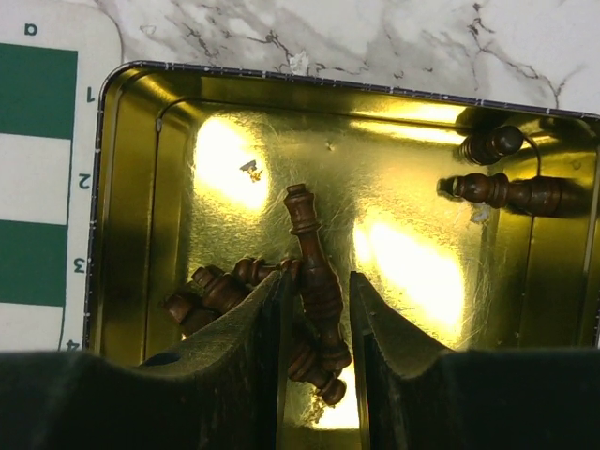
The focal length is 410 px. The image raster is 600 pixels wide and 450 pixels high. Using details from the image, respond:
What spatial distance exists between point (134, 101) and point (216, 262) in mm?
74

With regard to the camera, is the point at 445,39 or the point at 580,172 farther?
the point at 445,39

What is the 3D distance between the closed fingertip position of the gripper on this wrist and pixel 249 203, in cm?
5.2

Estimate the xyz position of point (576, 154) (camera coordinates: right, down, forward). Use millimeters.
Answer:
(104, -27, 144)

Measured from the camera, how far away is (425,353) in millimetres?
72

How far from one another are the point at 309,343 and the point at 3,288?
0.137 metres

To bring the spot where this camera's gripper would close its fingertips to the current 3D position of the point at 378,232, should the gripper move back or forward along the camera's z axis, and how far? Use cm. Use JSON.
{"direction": "forward", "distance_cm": 3.3}

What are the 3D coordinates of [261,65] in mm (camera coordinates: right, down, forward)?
(-17, -70, 180)

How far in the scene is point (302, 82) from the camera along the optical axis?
0.420ft

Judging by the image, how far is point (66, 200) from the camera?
0.186 meters

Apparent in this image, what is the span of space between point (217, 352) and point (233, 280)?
3.88 inches

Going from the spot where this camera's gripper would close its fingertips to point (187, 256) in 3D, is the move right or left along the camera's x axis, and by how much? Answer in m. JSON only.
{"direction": "left", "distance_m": 0.056}

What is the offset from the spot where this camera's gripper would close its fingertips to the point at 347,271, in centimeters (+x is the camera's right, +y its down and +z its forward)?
(1.4, 0.1, 3.4)

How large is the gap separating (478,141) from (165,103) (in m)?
0.127

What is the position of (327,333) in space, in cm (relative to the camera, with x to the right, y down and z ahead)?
(1.2, 4.6, 17.4)

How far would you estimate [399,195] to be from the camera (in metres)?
0.180

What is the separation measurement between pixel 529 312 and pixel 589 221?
0.053m

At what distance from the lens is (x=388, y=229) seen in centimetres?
18.1

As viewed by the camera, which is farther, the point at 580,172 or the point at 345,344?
the point at 345,344

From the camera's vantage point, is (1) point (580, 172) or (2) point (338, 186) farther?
(2) point (338, 186)

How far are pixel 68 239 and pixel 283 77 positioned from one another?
0.125 meters

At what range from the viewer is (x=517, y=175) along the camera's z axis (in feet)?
0.568

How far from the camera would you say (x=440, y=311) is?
18.3 centimetres

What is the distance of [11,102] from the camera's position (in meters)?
0.183

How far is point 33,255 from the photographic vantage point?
0.188 m
